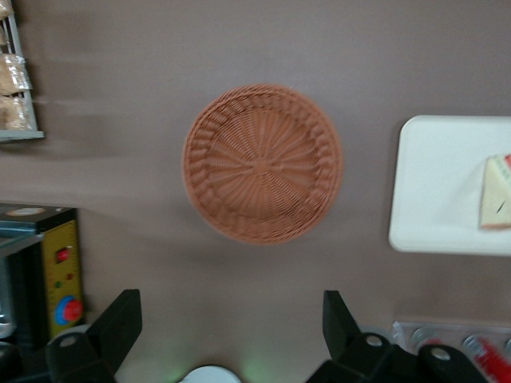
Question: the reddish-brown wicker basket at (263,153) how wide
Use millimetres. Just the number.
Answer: 289

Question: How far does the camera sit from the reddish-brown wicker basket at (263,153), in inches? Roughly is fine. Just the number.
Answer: 24

